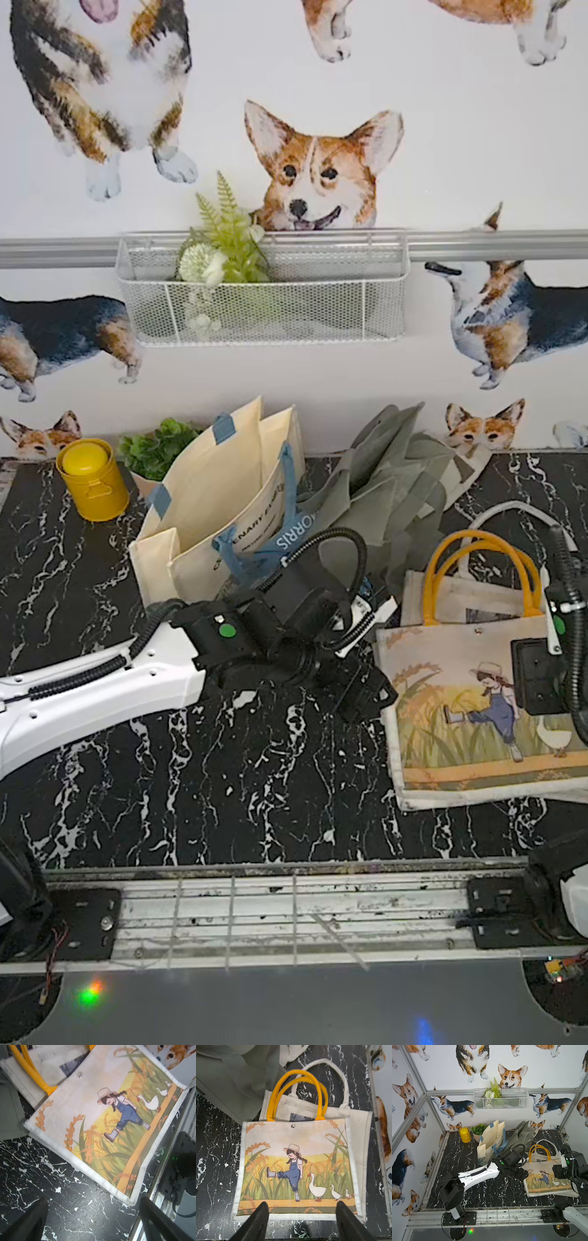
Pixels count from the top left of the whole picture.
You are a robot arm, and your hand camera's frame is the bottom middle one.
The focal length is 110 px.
Prompt: you're the gripper. is the plain white bag at (359, 1130) less than 30 inches from your fingertips? Yes or no?
Response: Yes

